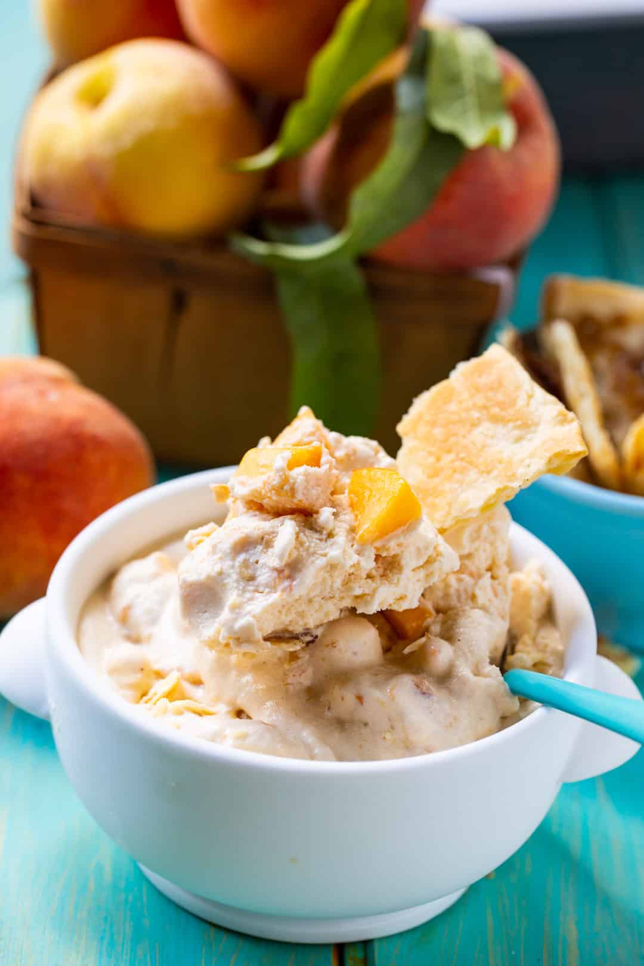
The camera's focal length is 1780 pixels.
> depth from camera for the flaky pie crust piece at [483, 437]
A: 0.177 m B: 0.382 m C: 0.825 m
B: 0.382 m
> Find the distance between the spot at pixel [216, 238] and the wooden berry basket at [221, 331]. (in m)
0.028 m
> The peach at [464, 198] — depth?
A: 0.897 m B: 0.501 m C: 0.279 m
B: 0.501 m
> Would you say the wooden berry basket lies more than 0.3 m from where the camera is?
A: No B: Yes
B: Yes
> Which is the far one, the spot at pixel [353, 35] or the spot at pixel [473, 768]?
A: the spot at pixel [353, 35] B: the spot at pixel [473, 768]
A: the spot at pixel [353, 35]
